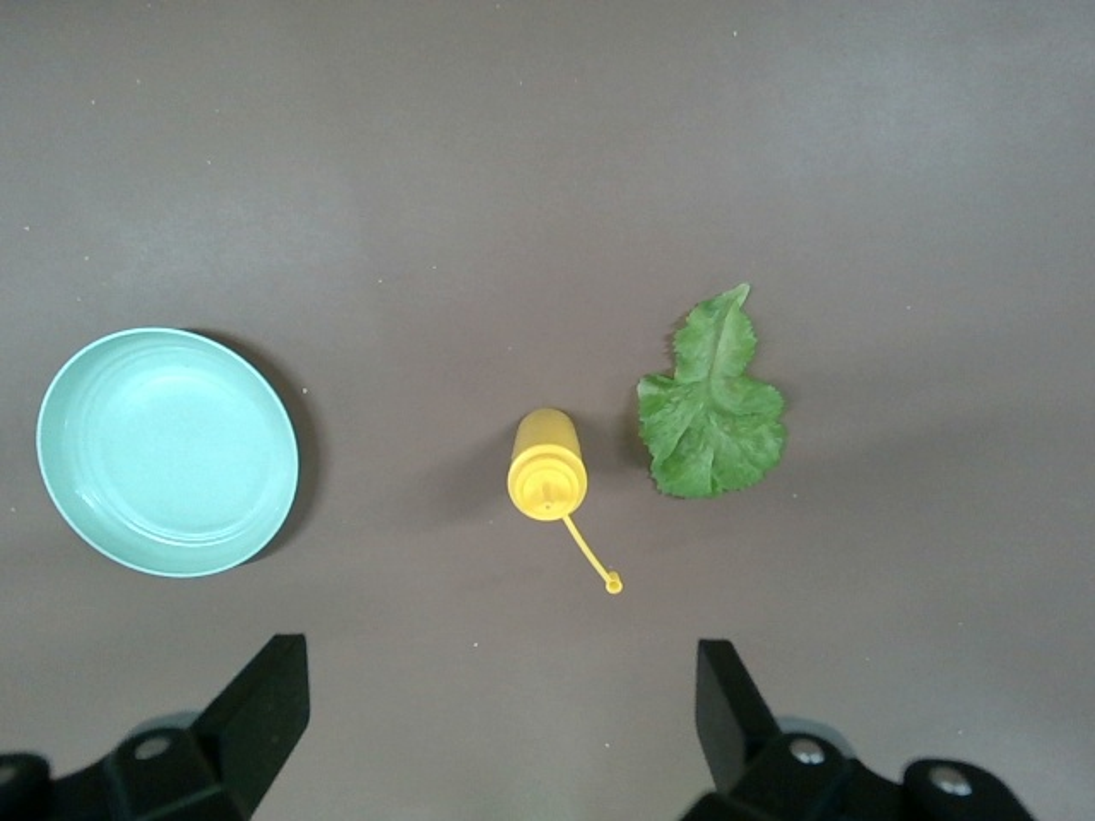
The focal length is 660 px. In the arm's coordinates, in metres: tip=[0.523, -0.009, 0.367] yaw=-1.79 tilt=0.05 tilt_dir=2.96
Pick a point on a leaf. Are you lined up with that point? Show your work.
Leaf: pixel (712, 431)
Where the gripper would land: (529, 444)
Error right in the picture ≈ 0.142 m
Error up in the picture ≈ -0.016 m
Picture right, in the arm's axes = (cos(yaw), sin(yaw)) = (cos(-1.79), sin(-1.79)) = (-0.217, -0.976)
Picture up, in the arm's axes = (-sin(yaw), cos(yaw)) = (0.976, -0.217)
Move = error right * picture right + error up * picture up = 0.142 * (-0.217, -0.976) + (-0.016) * (0.976, -0.217) = (-0.046, -0.135) m
New position = tip + move = (0.523, -0.009) + (-0.046, -0.135) = (0.477, -0.144) m
Length of the move = sqrt((-0.046)^2 + (-0.135)^2) = 0.143 m
Lined up (within 0.02 m)? 0.143 >= 0.02, so no
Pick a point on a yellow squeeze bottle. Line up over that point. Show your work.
Yellow squeeze bottle: pixel (550, 479)
Where the gripper would land: (529, 444)
Error right in the picture ≈ 0.012 m
Error up in the picture ≈ -0.015 m
Picture right, in the arm's axes = (cos(yaw), sin(yaw)) = (cos(-1.79), sin(-1.79)) = (-0.217, -0.976)
Picture up, in the arm's axes = (-sin(yaw), cos(yaw)) = (0.976, -0.217)
Move = error right * picture right + error up * picture up = 0.012 * (-0.217, -0.976) + (-0.015) * (0.976, -0.217) = (-0.017, -0.008) m
New position = tip + move = (0.523, -0.009) + (-0.017, -0.008) = (0.506, -0.017) m
Length of the move = sqrt((-0.017)^2 + (-0.008)^2) = 0.019 m
Already lined up (within 0.02 m)? 0.019 < 0.02, so yes
